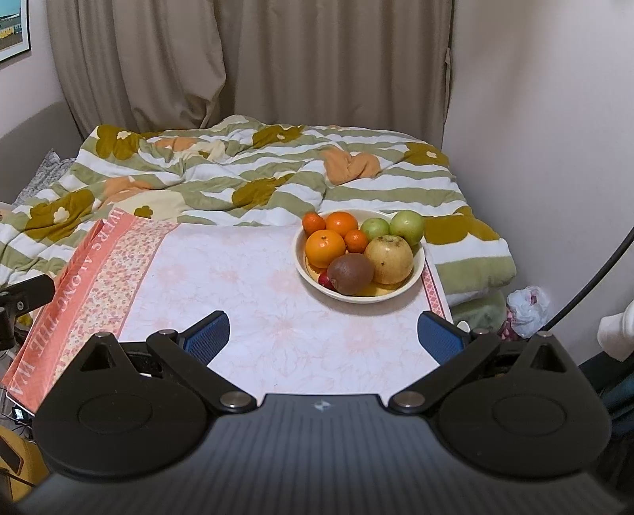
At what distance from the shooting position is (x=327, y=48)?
3.924 feet

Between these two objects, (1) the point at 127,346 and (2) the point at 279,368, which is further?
(2) the point at 279,368

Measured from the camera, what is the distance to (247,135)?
121.2cm

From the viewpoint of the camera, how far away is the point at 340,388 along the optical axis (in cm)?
31.4

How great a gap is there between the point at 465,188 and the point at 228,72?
1.25 meters

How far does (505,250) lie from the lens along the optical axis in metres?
0.61

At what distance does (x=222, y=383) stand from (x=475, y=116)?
1.29 m

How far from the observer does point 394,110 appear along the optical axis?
1458 millimetres

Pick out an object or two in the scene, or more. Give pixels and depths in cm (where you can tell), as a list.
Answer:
- yellowish pear-like fruit [389,254]: 39.4 cm
- cream bowl [317,277]
- plastic bag [529,307]: 68.6 cm
- brown kiwi [351,273]: 37.4 cm
- cloth-covered table [246,293]: 41.7 cm
- striped flowered duvet [238,170]: 104.6 cm

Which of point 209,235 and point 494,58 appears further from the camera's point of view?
point 494,58

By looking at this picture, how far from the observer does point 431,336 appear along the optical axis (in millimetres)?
116

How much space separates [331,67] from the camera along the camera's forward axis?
4.154 feet

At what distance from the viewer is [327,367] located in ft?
1.10

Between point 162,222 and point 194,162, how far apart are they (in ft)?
1.74

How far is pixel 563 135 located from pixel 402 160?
0.65 m

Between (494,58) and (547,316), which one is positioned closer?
(547,316)

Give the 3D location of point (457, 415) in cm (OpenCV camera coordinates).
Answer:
(2.8, 3.5, 4.8)

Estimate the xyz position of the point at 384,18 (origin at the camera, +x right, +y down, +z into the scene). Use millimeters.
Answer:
(303, -1066, 1079)
